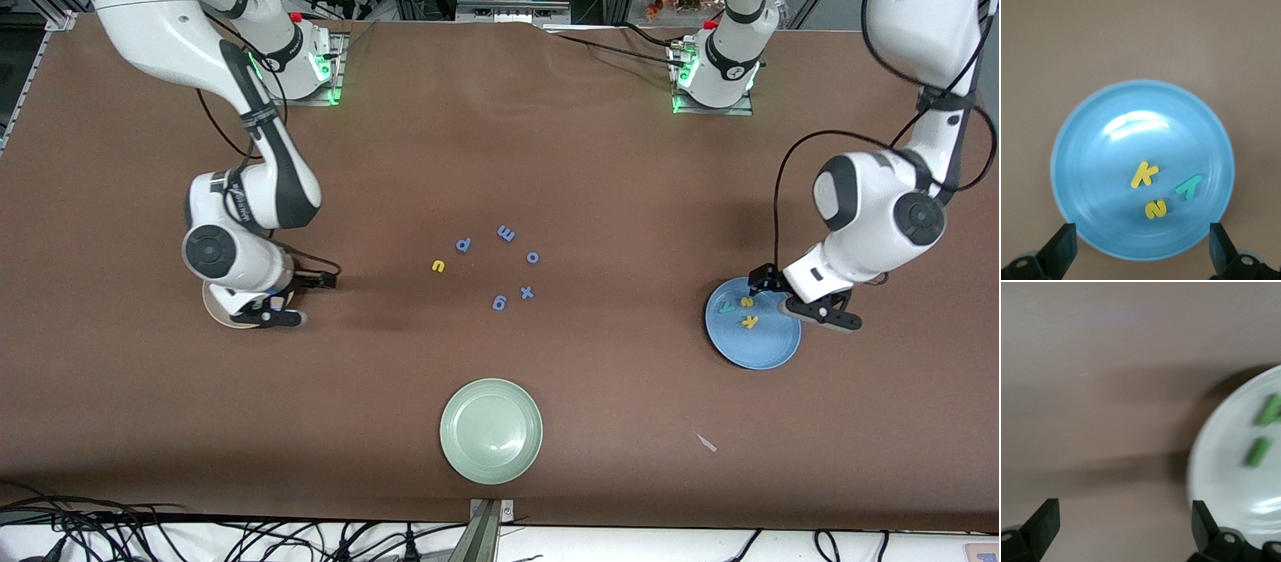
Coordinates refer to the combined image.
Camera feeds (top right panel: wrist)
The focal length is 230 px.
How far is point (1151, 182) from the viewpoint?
10.23 inches

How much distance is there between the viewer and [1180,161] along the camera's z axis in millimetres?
261

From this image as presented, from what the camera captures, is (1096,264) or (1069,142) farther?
(1096,264)

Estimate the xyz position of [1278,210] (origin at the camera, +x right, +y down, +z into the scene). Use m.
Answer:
(0.170, 0.087, 0.264)

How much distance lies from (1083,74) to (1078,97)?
2.8 cm

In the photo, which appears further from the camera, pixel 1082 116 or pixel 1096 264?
pixel 1096 264

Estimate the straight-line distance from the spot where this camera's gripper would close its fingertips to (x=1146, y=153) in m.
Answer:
0.110

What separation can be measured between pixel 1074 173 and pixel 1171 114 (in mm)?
127

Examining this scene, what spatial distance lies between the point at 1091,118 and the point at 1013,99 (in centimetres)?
9.7

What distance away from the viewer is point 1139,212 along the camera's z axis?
26.4 centimetres

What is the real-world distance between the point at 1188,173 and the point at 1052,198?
165mm

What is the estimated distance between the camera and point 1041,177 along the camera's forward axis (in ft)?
0.904

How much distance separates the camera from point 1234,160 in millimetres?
265

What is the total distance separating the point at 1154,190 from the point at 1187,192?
39 mm

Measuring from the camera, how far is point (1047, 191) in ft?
0.905

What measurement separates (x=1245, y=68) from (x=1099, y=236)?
0.260 metres

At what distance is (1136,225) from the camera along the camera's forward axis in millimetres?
264

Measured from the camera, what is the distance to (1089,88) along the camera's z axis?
26.9 cm

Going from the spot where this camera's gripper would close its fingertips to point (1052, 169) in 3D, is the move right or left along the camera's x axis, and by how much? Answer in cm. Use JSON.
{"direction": "left", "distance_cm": 9.6}

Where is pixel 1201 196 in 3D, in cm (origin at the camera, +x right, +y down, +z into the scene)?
(7.0, 6.6, 25.9)

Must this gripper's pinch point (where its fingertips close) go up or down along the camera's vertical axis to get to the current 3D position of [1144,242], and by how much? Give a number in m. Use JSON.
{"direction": "down", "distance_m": 0.054}

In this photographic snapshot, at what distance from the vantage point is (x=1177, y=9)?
26.1 cm

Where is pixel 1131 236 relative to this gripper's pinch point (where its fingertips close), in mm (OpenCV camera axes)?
(-13, 48, 97)

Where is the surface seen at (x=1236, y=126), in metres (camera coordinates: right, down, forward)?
(0.115, -0.016, 0.263)
